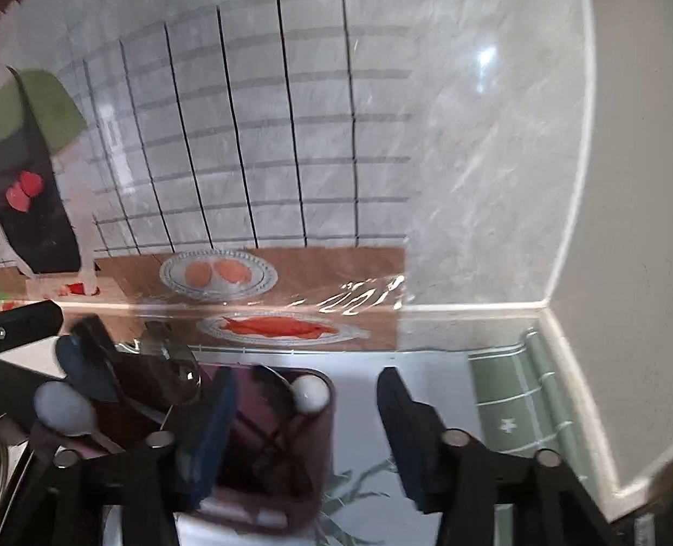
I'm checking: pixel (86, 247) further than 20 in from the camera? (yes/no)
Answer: no
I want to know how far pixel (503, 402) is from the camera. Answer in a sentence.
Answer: Looking through the camera, pixel (503, 402) is about 25.4 cm away.
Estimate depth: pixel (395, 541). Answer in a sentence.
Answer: Along the camera's viewing axis, pixel (395, 541) is 17.2 cm out.
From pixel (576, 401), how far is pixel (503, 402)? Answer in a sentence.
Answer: Measured in 3D, the distance from pixel (576, 401) to pixel (503, 402) is 7.2 cm.
